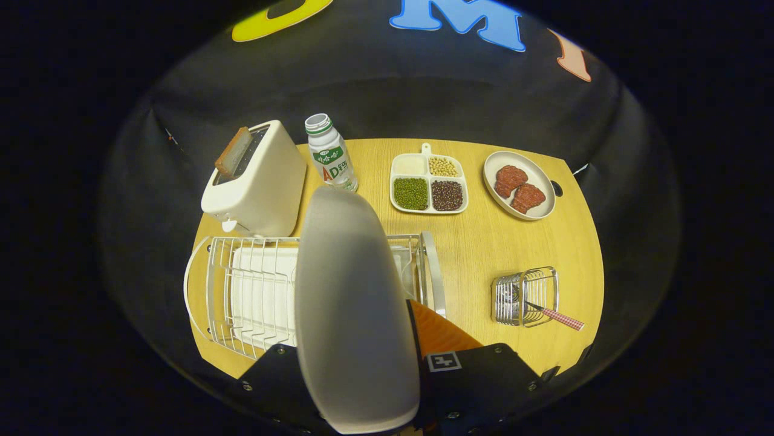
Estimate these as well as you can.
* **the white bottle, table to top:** 194 millimeters
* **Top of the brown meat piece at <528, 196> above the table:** 19 millimeters
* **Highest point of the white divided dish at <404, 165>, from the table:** 21 millimeters
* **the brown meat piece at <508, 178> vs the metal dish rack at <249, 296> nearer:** the metal dish rack
